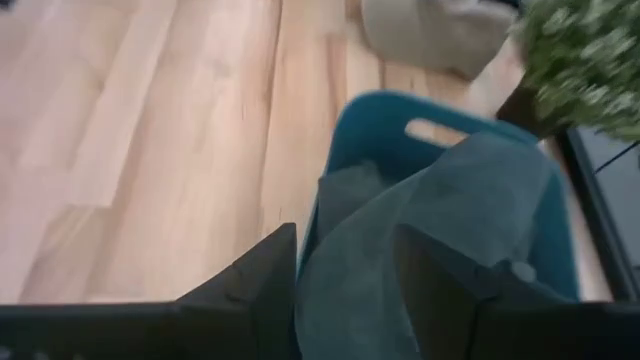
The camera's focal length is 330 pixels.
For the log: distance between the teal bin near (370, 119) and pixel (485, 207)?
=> roughly 13.4 centimeters
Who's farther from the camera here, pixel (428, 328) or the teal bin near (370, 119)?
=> the teal bin near (370, 119)
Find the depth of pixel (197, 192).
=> roughly 32.0 centimeters
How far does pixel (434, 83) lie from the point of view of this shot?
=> roughly 44.2 centimeters
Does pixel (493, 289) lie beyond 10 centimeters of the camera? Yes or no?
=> no
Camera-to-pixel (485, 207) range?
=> roughly 17.1 centimeters
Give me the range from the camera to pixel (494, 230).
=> roughly 17.0 centimeters
